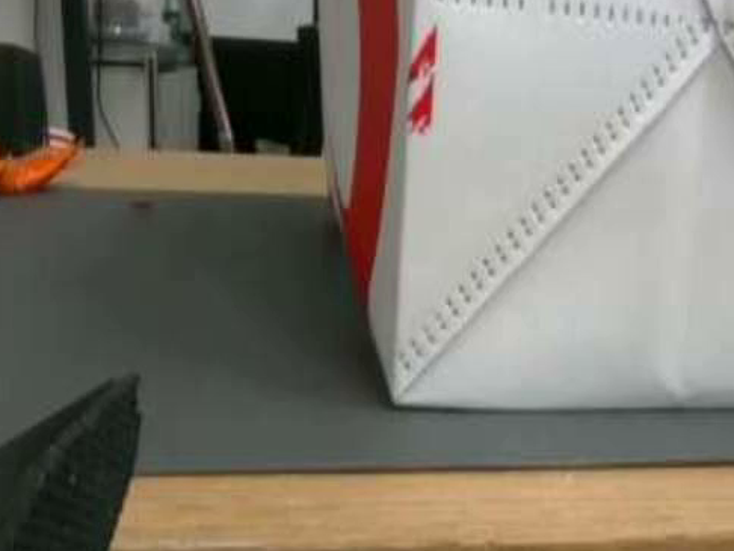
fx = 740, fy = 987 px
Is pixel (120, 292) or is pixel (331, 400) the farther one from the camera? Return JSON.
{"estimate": "pixel (120, 292)"}

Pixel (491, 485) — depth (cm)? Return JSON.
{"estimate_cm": 19.8}

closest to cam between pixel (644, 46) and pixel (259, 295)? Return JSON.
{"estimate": "pixel (644, 46)"}

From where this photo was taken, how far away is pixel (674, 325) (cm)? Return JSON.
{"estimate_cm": 24.0}

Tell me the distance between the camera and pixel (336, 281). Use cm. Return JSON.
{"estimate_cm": 36.8}

